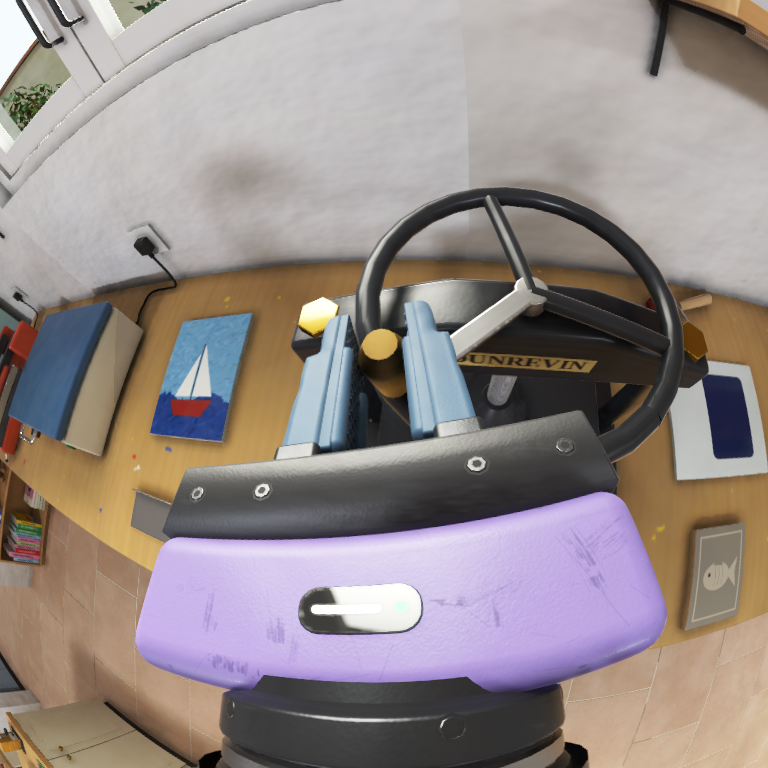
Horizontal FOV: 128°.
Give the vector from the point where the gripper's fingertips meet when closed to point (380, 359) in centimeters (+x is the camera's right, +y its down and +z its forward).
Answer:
(-0.1, 1.2, -2.1)

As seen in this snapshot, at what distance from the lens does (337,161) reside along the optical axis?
16.29 inches

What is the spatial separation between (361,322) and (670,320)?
193 millimetres

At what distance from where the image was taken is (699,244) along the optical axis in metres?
0.38

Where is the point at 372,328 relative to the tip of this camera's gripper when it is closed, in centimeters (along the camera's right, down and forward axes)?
(-0.6, -0.9, 3.7)

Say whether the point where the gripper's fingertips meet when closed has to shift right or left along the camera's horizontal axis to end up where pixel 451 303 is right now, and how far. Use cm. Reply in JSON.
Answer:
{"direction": "right", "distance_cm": 4.3}

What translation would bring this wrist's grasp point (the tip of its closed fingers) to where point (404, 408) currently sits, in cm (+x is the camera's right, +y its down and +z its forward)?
(1.0, 3.4, 1.6)

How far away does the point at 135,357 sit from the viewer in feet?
2.07

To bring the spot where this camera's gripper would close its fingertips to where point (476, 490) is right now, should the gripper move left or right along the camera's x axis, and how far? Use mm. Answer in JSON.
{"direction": "right", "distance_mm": 17}

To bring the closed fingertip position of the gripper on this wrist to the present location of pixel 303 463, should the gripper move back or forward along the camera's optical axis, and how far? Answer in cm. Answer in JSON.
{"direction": "back", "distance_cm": 8.2}

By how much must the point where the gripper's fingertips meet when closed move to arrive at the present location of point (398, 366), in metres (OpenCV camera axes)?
(0.006, 0.015, -0.017)

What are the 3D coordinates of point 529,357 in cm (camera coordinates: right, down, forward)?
(9.7, -1.8, 21.4)

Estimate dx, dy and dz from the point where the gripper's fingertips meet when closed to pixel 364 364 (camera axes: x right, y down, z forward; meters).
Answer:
(-0.007, 0.014, -0.015)

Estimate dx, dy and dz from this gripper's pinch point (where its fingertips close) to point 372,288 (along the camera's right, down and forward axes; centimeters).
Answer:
(-0.6, -3.6, 4.9)

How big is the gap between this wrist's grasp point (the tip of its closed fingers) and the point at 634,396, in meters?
0.27

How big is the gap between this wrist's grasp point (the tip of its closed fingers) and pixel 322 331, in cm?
9.9

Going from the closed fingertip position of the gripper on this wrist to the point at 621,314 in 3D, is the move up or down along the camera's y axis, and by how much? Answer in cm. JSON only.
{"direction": "up", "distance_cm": 2.5}

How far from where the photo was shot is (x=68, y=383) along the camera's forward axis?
1.528 feet

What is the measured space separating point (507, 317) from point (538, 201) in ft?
0.39

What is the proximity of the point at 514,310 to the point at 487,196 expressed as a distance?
107 mm
